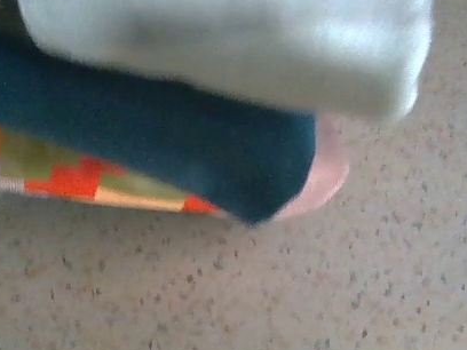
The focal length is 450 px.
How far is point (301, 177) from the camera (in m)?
0.11
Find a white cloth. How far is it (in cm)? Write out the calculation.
Position in the image: (302, 28)
Edge pixels: (29, 31), (430, 31)
Apparent span = 430 - 29 = 401 px
True span ≈ 5.9 cm
Distance from the camera = focal length * true span / apparent span = 450 * 5.9 / 401 = 6.6 cm
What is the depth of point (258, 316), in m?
0.16
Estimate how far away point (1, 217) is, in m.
0.17
